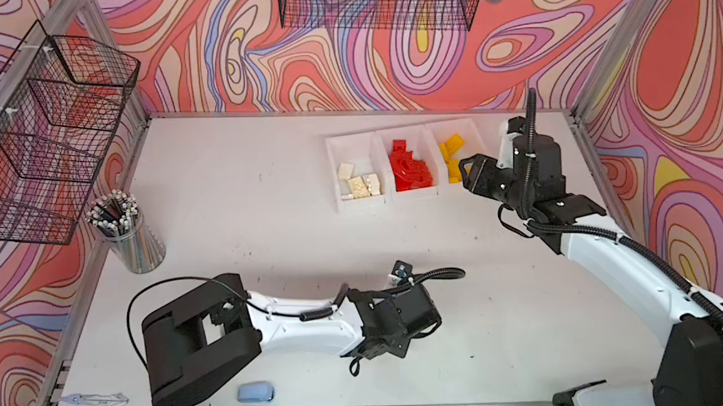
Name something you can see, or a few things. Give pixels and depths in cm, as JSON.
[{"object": "white lego brick held", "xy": [359, 189], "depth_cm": 106.4}, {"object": "clear plastic bag", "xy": [114, 400], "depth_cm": 78.3}, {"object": "blue eraser block", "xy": [247, 393], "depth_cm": 78.3}, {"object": "metal cup of pens", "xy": [115, 216], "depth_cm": 85.2}]
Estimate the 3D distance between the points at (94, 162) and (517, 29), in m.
0.95
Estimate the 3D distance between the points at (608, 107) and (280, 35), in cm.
85.0
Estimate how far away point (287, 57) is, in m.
1.16
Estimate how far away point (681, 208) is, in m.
0.91
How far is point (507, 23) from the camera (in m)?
1.09
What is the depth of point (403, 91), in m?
1.25
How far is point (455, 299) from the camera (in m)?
0.94
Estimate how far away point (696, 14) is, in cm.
87.3
